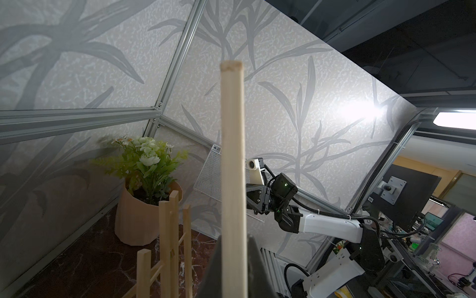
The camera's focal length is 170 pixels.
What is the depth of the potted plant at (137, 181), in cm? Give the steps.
Real size ≈ 34.1 cm
Edge pixels: (129, 244), (143, 137)
Size in the image = √((143 − 129)² + (244 − 137)²) = 108 px
Depth = focal length × real size / size in the image = 170 × 34.1 / 108 = 53.7 cm
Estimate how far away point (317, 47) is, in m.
0.692
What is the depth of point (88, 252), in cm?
48.9
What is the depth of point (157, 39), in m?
0.514
